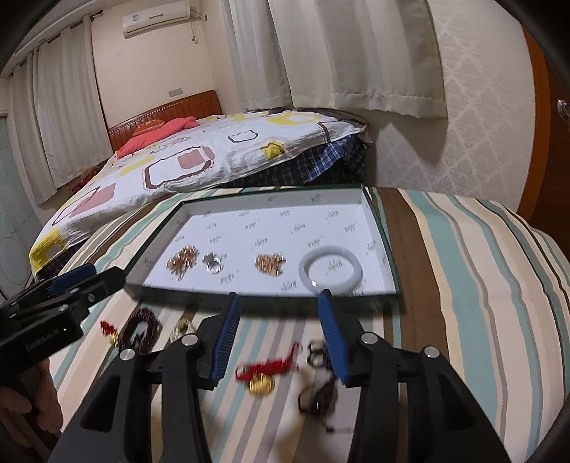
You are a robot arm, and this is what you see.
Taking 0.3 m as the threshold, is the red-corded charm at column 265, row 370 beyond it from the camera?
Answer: Nope
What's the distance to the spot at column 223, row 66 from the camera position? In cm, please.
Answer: 170 cm
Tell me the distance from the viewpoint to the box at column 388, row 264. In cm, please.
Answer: 20 cm
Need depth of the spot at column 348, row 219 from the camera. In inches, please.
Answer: 12 in
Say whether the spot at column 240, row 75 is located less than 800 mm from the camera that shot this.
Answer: Nope
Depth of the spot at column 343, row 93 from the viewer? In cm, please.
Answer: 69 cm
